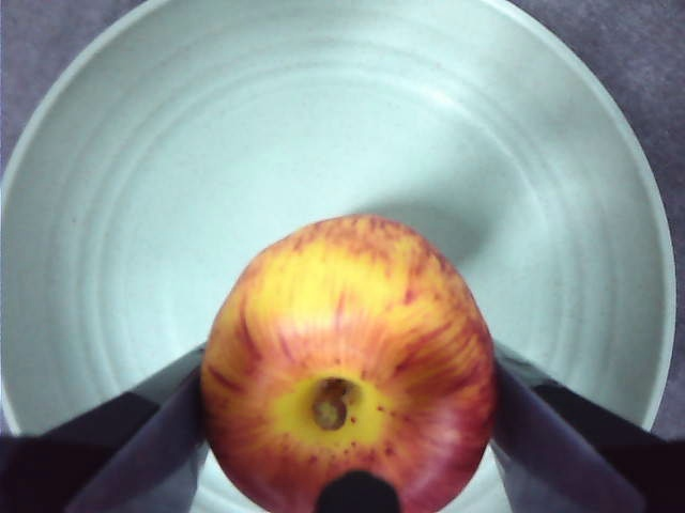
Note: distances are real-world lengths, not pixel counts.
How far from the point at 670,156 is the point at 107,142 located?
180 mm

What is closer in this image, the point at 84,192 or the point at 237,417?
the point at 237,417

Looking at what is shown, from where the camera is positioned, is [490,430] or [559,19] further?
[559,19]

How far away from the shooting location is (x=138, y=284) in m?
0.17

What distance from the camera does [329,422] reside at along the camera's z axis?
0.305 feet

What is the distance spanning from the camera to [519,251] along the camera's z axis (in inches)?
6.22

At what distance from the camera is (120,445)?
0.258 feet

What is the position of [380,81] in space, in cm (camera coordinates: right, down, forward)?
(1.0, -5.7, 15.9)

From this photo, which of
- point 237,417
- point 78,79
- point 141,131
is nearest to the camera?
point 237,417

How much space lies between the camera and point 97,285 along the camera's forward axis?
0.545 ft

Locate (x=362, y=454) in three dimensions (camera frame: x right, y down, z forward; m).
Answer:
(0.002, 0.038, 0.092)

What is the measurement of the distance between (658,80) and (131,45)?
0.536 feet

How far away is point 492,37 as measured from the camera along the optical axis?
13.8 centimetres

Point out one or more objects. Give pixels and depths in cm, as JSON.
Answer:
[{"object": "apple", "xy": [349, 406], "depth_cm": 9.4}, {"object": "green plate", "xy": [320, 138], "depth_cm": 16.1}]

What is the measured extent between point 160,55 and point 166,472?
0.388ft

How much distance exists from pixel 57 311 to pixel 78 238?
0.02 m

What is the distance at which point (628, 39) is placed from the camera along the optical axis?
0.15 meters

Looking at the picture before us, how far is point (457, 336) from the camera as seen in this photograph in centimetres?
9.2
